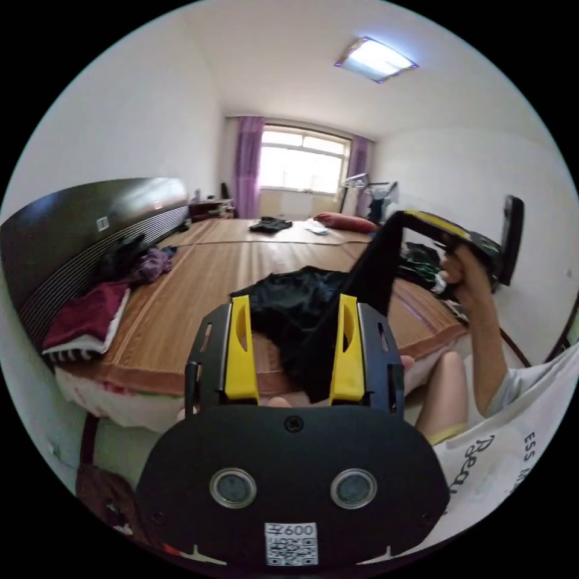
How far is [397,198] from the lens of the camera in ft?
8.767

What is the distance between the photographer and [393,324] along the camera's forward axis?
0.572 meters

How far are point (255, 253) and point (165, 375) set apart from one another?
2.748 ft

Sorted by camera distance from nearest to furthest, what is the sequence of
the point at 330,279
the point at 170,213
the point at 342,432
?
the point at 342,432
the point at 330,279
the point at 170,213

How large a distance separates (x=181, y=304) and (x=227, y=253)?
1.708 ft

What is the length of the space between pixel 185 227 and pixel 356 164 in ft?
15.372

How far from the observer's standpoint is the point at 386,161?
3.205m

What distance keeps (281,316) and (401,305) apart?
55.2 centimetres

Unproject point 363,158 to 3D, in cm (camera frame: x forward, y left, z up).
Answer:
(364.0, -202.4, 386.0)

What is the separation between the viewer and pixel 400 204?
312.5 centimetres

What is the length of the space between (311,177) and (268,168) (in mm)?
1182

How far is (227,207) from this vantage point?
2.516m

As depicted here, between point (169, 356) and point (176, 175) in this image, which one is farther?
point (176, 175)

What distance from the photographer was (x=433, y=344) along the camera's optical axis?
0.484m

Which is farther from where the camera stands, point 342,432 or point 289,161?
point 289,161

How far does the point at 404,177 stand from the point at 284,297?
4.319 metres

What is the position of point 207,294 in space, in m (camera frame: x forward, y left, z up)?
(0.646, 0.346, 0.005)

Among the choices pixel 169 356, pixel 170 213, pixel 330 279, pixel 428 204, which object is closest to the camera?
pixel 169 356

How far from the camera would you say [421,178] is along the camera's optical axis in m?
2.388

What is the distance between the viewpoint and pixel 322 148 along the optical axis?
3570 millimetres

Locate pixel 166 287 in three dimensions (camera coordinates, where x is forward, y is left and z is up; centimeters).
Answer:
(64.1, 56.0, 3.2)

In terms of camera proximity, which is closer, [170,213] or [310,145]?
[170,213]

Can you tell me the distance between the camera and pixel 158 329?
1.489 feet
